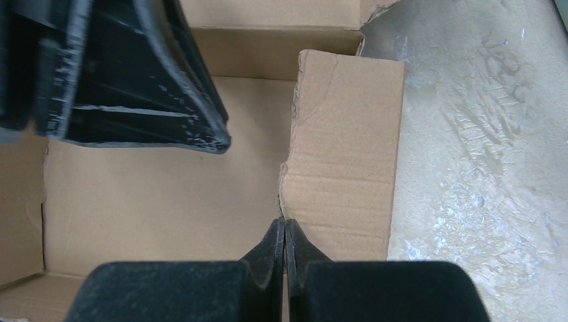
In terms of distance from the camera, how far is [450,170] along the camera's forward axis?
0.211 metres

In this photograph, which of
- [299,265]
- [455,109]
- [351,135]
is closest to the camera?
[299,265]

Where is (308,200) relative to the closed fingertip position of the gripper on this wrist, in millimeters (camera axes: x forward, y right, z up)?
(7, 12, 7)

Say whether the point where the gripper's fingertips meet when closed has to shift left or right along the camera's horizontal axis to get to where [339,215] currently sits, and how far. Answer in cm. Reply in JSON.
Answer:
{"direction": "right", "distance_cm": 2.9}

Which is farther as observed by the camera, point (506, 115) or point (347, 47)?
point (506, 115)

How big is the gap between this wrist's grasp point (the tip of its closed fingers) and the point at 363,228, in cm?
4.3

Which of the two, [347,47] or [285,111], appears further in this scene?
[285,111]

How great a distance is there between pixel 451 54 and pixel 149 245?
0.278 m

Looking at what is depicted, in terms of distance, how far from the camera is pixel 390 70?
15.2 cm

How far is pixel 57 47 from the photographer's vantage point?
92mm

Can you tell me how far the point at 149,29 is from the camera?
97 millimetres

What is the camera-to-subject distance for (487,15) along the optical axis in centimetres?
20.6

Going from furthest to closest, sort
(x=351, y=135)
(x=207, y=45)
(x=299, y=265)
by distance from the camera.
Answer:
(x=207, y=45) > (x=351, y=135) > (x=299, y=265)

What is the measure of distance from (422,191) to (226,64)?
0.171m

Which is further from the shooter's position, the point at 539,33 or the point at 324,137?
the point at 539,33

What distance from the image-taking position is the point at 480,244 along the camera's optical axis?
0.687 ft

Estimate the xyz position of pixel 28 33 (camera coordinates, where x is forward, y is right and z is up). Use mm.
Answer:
(91, -83, 41)

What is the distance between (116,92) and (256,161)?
0.392 ft

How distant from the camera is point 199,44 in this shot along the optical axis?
19.0 centimetres

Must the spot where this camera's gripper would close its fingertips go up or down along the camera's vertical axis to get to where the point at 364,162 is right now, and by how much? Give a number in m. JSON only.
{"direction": "up", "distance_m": 0.028}

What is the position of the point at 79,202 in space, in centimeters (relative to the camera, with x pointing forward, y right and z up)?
(24.8, -18.1, -3.2)

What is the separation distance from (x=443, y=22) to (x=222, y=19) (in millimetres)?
158

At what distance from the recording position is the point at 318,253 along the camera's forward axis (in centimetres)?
9.2

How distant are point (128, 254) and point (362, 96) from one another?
225 mm

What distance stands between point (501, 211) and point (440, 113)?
83 mm

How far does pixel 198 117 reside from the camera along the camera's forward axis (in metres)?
0.145

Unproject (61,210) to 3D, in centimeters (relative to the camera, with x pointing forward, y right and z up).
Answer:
(25.0, -19.9, -4.0)
